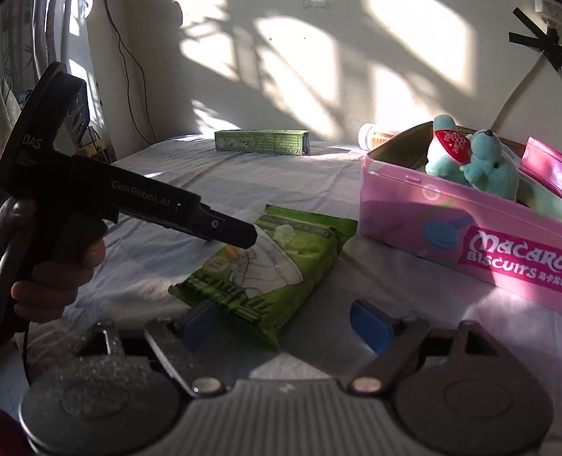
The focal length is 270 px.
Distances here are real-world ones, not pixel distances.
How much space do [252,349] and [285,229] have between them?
84 mm

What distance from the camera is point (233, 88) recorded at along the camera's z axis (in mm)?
575

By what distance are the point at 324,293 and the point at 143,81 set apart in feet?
2.85

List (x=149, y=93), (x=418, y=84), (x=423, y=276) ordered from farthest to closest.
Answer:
(x=149, y=93), (x=418, y=84), (x=423, y=276)

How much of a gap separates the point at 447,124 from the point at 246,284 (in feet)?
0.85

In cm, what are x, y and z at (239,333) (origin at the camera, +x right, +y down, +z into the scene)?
(-2.7, 6.8, 16.4)

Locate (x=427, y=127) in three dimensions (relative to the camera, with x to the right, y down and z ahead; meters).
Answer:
(0.233, -0.165, 0.369)

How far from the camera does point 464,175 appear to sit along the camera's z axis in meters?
0.21

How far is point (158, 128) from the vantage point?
30.71 inches

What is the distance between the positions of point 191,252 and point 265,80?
0.44m

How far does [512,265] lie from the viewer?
0.474 ft

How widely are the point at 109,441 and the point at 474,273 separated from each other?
0.765 ft

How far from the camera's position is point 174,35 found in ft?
1.82

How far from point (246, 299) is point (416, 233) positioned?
14.3 centimetres

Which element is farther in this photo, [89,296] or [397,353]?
[89,296]

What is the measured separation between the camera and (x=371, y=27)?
358mm

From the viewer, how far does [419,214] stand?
0.19m

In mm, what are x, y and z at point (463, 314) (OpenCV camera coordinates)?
(125, 58, 148)

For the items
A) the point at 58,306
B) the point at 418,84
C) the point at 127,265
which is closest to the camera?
the point at 58,306

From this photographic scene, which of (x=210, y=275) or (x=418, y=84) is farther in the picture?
(x=418, y=84)

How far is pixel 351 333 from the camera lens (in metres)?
0.16

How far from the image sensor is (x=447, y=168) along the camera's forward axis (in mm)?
215

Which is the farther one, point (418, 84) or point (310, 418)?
point (418, 84)
